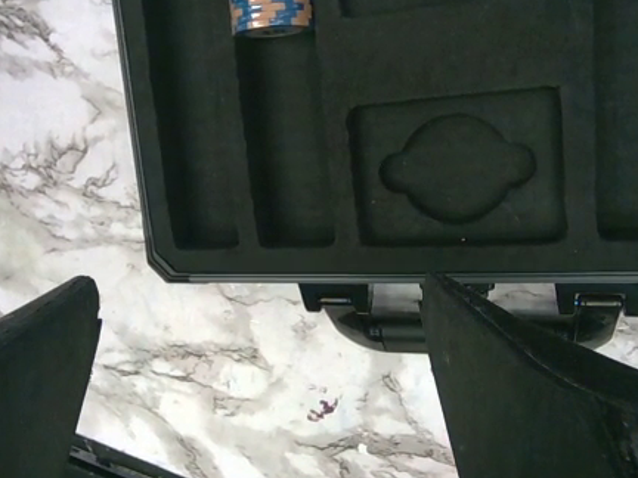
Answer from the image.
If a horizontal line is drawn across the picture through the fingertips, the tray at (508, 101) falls above it.
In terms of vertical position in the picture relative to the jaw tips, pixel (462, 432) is further down.
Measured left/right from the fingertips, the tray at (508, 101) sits 10.6 centimeters to the right.
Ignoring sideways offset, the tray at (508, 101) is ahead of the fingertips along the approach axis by 12.1 centimeters.
